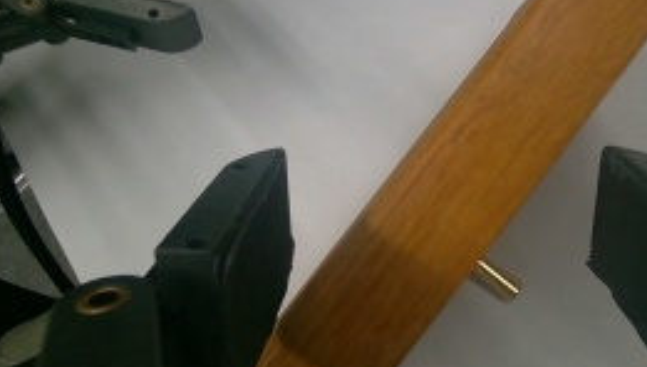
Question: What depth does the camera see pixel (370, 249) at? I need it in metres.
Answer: Maybe 0.093 metres.

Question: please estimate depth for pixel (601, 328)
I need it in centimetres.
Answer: 17.6 centimetres from the camera.

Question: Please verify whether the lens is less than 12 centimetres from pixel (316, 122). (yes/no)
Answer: No

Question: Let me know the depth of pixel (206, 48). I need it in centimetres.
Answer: Roughly 28.5 centimetres.

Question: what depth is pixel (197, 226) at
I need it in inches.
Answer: Maybe 3.0 inches.

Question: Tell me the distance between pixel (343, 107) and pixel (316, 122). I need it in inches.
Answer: About 0.6 inches apart.

